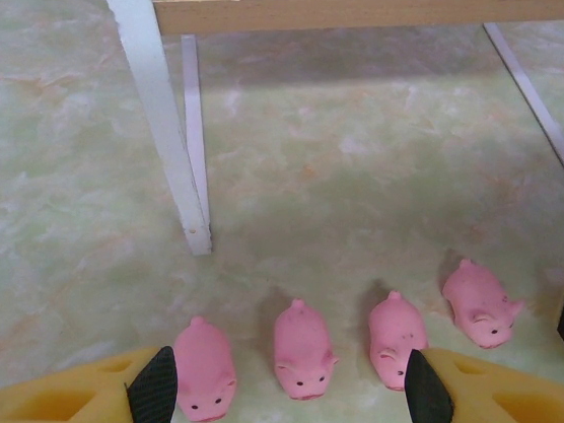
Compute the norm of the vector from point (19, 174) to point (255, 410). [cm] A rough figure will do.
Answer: 21 cm
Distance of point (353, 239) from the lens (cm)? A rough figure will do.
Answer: 26 cm
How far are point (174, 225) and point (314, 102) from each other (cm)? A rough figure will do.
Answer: 15 cm
